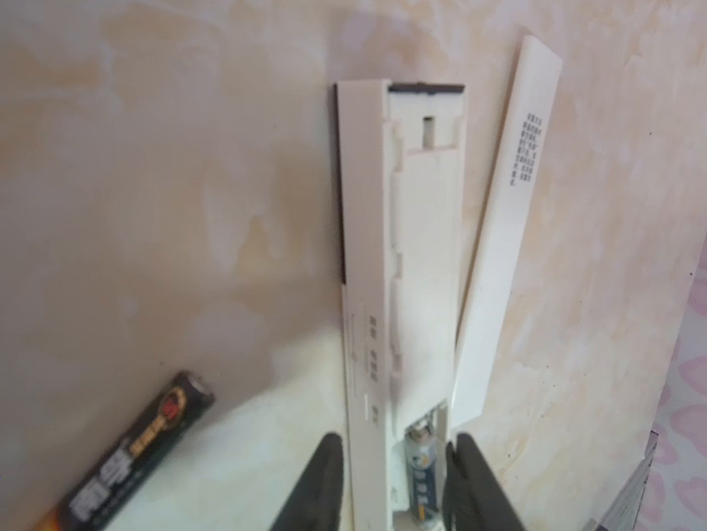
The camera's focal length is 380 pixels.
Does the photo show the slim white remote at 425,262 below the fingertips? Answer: No.
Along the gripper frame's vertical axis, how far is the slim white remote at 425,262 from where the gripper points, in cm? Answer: The gripper should go 3.7 centimetres up.
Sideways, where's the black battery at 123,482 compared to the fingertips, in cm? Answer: About 5.4 centimetres left, I think.
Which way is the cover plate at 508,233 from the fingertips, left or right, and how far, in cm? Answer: 5.0 centimetres right, approximately.
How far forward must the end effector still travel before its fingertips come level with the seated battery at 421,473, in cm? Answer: About 2.0 centimetres.
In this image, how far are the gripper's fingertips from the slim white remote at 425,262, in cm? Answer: Something like 4.6 centimetres.
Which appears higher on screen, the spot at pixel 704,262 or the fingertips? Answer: In the image, the spot at pixel 704,262 appears higher than the fingertips.
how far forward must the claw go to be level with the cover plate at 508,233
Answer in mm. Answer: Around 83 millimetres forward.
